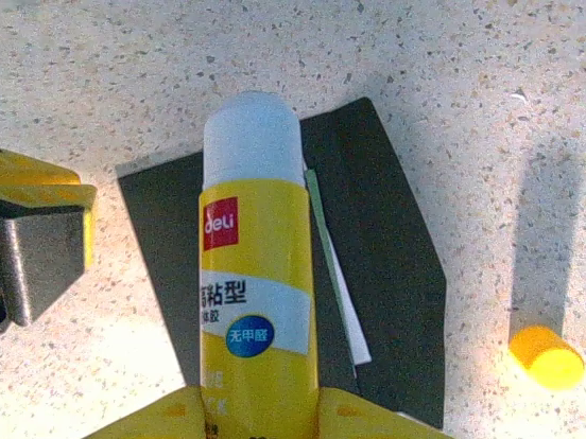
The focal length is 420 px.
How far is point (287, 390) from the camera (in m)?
0.078
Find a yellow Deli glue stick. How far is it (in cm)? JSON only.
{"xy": [255, 286], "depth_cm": 8.1}
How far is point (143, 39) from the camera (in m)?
0.219
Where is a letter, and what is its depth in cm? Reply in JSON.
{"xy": [337, 270], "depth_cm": 23.0}
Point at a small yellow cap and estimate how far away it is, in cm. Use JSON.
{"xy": [546, 355], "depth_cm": 19.9}
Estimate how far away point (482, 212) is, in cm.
21.1
